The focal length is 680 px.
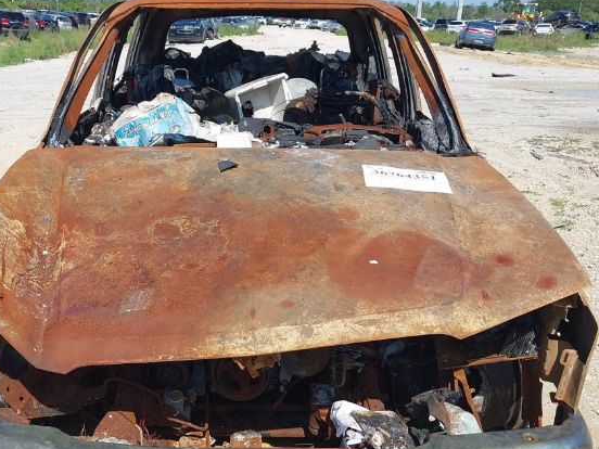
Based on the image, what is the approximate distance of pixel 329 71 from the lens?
5.03m

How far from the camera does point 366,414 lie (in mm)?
2103

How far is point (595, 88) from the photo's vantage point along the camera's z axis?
17.6 m

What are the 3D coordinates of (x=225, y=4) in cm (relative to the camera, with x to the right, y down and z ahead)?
(-37, -109, 341)

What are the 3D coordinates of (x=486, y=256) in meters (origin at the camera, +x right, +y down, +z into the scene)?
(0.59, 0.10, 2.19)

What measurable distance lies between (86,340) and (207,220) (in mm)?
642

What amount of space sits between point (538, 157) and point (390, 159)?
644 cm

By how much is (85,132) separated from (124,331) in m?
1.78

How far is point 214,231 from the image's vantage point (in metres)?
2.25

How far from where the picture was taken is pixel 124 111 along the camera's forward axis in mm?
3641

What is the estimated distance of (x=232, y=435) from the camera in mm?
2269

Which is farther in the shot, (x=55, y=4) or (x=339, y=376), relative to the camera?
(x=55, y=4)

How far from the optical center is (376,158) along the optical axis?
2.91m

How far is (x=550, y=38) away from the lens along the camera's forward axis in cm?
3558

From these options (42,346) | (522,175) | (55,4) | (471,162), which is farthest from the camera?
(55,4)

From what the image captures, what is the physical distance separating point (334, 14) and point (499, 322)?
3178 mm

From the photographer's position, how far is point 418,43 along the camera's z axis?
352 centimetres

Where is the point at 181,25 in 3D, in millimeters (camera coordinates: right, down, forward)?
(-2315, -3896, 13314)

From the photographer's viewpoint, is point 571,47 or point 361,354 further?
point 571,47

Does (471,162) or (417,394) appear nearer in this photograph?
(417,394)

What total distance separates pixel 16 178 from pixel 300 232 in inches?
42.0

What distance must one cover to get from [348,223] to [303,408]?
69 centimetres

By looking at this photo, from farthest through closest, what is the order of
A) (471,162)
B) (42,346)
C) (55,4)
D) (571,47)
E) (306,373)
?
(55,4) → (571,47) → (471,162) → (306,373) → (42,346)
